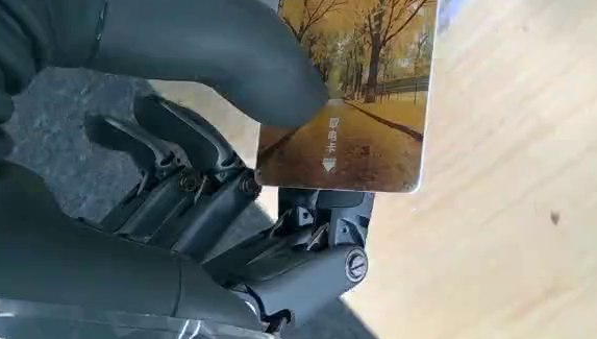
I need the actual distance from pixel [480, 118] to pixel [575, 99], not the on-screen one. Measured in 3D, the distance from pixel [480, 118] to pixel [575, 99] is 4.6 cm.
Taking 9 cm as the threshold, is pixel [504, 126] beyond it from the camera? Yep.
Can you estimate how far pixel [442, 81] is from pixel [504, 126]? The segment joining pixel [504, 126] and pixel [442, 81] has a length of 3.9 cm.
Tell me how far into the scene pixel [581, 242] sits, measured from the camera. Pixel [581, 242] sits 22.8 cm from the camera.
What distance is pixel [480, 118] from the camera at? The depth of pixel [480, 118] is 20.9 cm.
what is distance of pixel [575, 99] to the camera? The picture puts pixel [575, 99] at a depth of 20.6 cm.
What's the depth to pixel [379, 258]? Pixel [379, 258] sits 23.0 cm from the camera.
